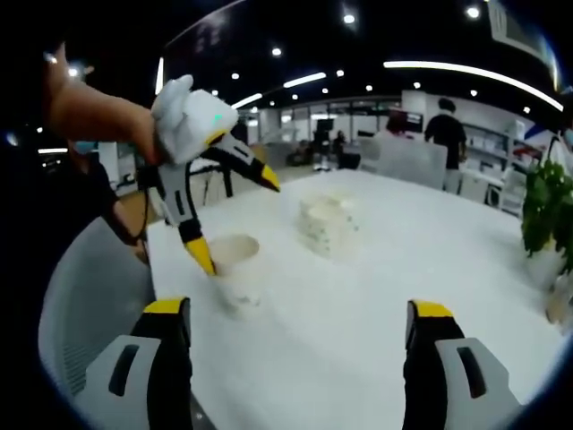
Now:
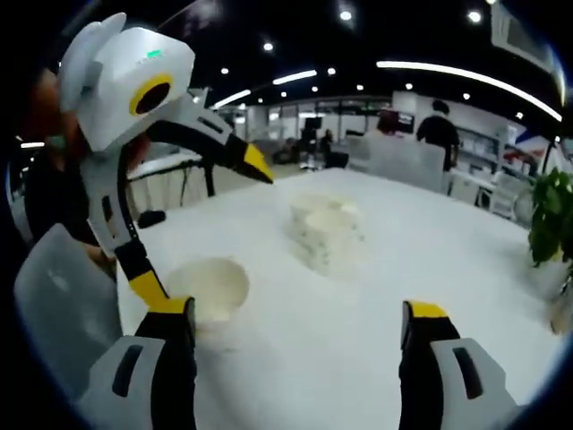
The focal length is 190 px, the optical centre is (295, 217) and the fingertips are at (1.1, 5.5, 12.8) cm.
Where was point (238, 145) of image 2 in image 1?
[258, 165]
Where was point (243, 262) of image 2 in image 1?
[259, 249]
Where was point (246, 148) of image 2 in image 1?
[264, 167]
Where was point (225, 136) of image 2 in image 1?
[250, 159]
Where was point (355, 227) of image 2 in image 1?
[361, 223]
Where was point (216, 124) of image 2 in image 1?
[244, 150]
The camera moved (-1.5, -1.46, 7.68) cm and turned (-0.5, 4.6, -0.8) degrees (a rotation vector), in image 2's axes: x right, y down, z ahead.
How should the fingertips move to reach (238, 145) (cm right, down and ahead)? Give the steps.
Match in image 1: (258, 165)
Lens distortion: too large to triangulate
Depth ~ 15.9 cm
Right of the camera ~ -5.2 cm
Down from the camera ~ -6.6 cm
From the fingertips = (right, down, depth) - fingertips = (-5.2, -6.6, 15.9) - (1.1, 5.5, 12.8) = (-6.3, -12.1, 3.1) cm
Would closing now pinch that exact spot? no
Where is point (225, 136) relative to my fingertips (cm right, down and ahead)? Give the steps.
Match in image 1: (250, 159)
Lens distortion: too large to triangulate
Depth ~ 14.9 cm
Right of the camera ~ -6.2 cm
Down from the camera ~ -7.2 cm
From the fingertips = (right, down, depth) - fingertips = (-6.2, -7.2, 14.9) - (1.1, 5.5, 12.8) = (-7.3, -12.7, 2.1) cm
Would closing now pinch that exact spot? no
